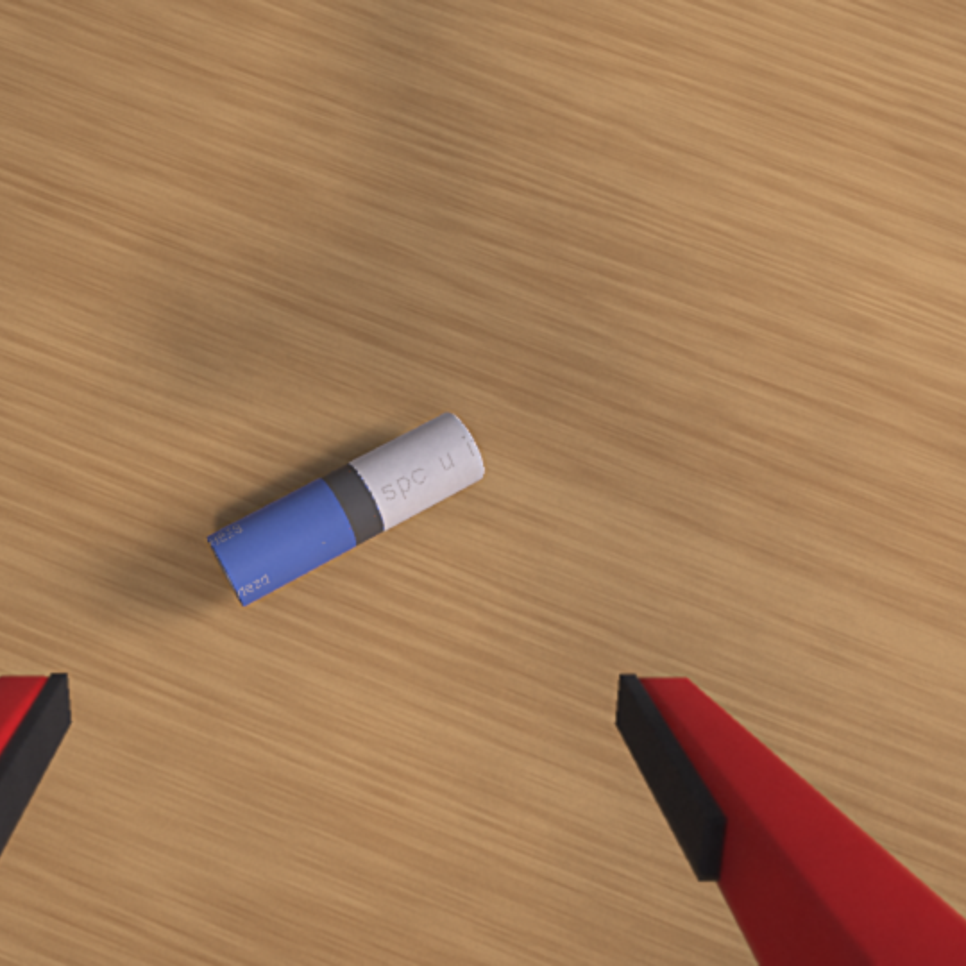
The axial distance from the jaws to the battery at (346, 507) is 10 centimetres.
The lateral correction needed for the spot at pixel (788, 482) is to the right.
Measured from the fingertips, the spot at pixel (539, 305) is 16 centimetres away.
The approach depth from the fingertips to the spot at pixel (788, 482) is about 13 centimetres.
